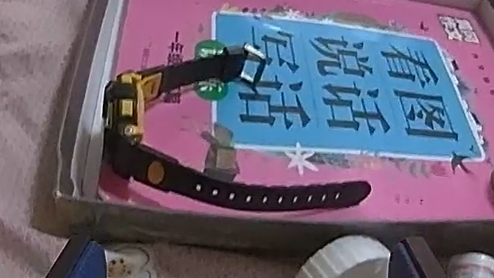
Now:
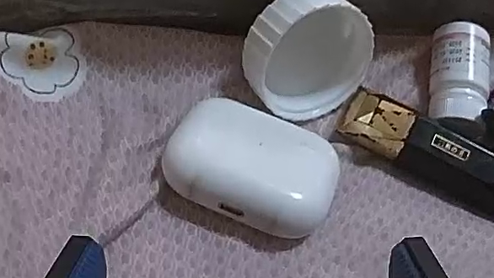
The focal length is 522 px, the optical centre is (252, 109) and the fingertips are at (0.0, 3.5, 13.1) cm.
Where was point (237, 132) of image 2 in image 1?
out of view
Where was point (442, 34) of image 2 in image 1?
[457, 263]
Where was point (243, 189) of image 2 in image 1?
out of view
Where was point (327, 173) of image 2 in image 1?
out of view
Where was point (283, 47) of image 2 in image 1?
out of view
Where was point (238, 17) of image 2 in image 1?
[288, 248]
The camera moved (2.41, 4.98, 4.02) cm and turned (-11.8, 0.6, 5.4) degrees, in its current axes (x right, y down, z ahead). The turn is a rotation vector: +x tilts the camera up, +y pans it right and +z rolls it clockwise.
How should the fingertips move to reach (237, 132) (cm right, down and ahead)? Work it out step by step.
Match in image 1: out of view, so can't triangulate
Depth by eye ≈ 17.6 cm
Right of the camera = (x − centre x) × depth / focal length = (237 − 252) × 17.6 / 522 = -0.5 cm
Down from the camera = (y − centre y) × depth / focal length = (132 − 109) × 17.6 / 522 = 0.8 cm
From the fingertips = (right, down, depth) − fingertips = (-0.5, 0.8, 17.6) − (0.0, 3.5, 13.1) = (-0.5, -2.7, 4.5) cm
Between the fingers? no
